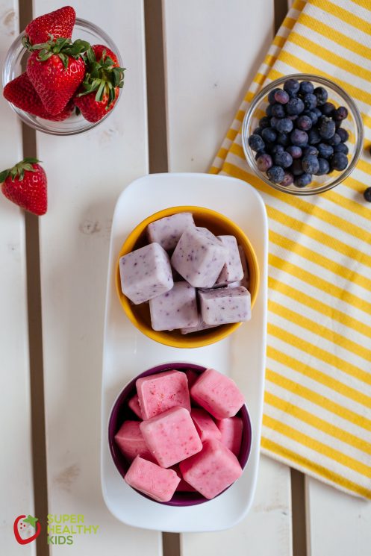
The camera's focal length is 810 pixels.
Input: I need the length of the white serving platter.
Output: 0.272 meters.
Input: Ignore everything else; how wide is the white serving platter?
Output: 0.123 meters.
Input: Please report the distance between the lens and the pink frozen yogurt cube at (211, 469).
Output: 0.567 meters.
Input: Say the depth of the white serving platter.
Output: 0.621 meters.
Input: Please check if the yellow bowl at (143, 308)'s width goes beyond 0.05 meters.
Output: Yes.
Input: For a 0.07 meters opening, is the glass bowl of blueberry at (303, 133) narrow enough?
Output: No.
